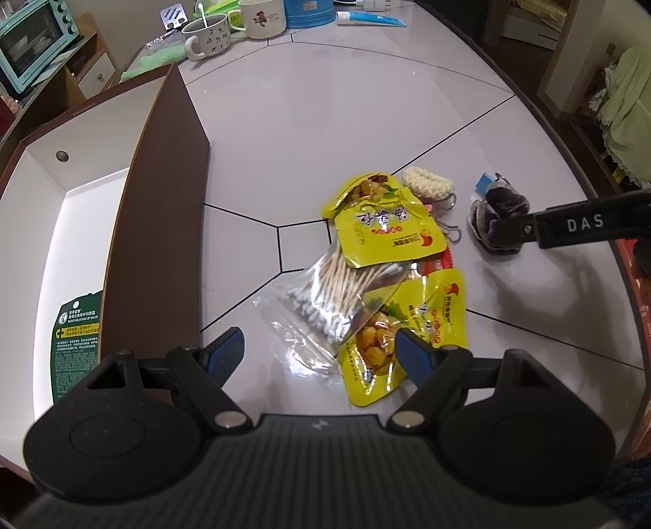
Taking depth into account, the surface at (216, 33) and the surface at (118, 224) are 45.6 cm apart.
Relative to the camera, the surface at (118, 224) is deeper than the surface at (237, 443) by 8.2 cm.
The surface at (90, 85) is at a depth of 76.4 cm.
